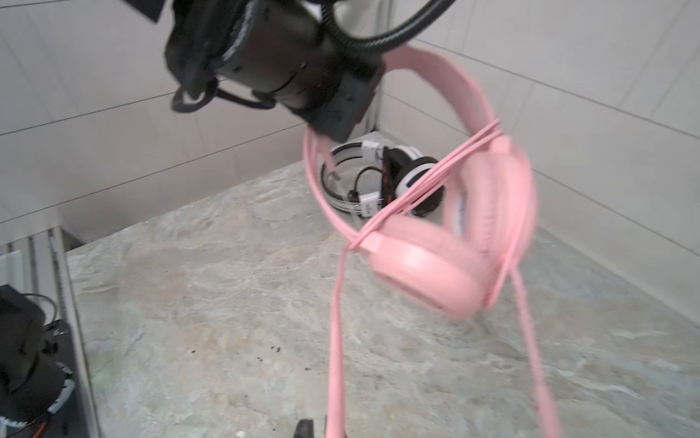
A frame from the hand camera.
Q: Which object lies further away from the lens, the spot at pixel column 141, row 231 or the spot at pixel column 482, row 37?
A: The spot at pixel column 482, row 37, it's more distant.
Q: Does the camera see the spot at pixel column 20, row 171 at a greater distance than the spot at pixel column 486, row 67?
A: nope
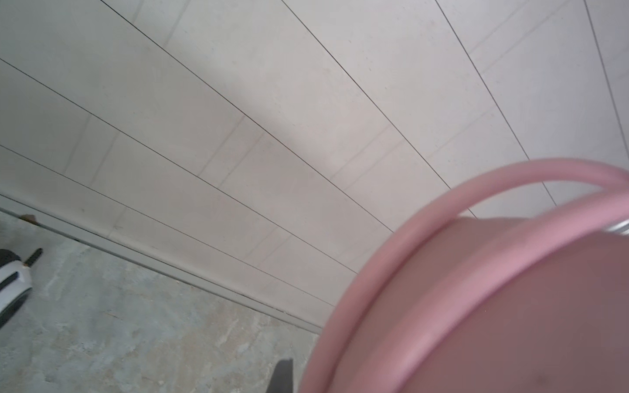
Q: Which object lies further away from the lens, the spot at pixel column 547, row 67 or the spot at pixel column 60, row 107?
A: The spot at pixel column 547, row 67, it's more distant.
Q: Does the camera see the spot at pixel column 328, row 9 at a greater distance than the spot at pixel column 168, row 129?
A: nope
